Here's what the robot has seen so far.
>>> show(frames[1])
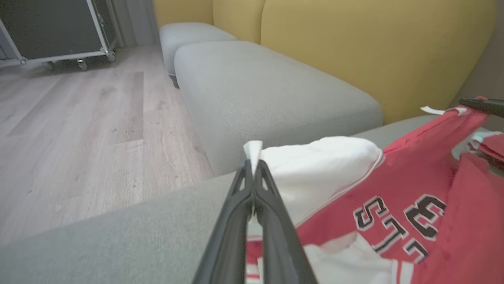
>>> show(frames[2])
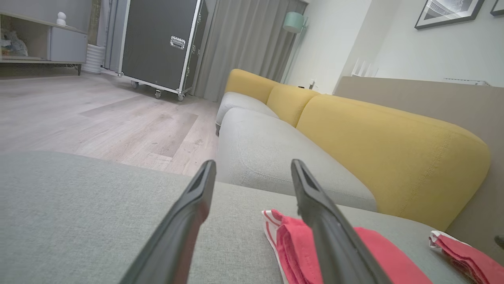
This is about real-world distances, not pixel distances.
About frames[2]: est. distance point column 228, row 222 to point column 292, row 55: 357 cm.
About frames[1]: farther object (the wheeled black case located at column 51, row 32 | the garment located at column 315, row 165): The wheeled black case.
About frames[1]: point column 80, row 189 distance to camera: 72 cm.
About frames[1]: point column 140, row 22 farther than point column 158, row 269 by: 239 cm.
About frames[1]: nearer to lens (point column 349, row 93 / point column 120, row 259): Point column 120, row 259.
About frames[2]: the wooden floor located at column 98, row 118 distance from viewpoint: 131 cm.
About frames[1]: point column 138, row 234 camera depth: 23 cm.
